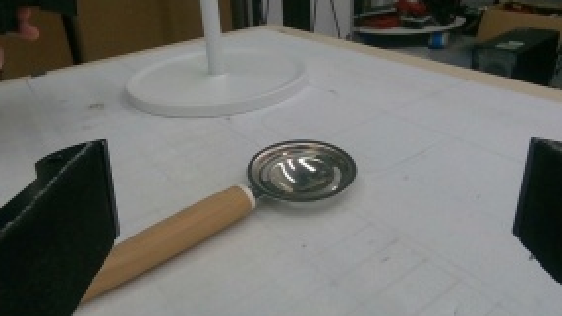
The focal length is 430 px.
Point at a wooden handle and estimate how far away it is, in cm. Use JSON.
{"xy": [189, 226], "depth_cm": 23.5}
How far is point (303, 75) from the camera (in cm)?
47.1
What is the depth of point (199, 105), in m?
0.409
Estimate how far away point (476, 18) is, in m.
2.928
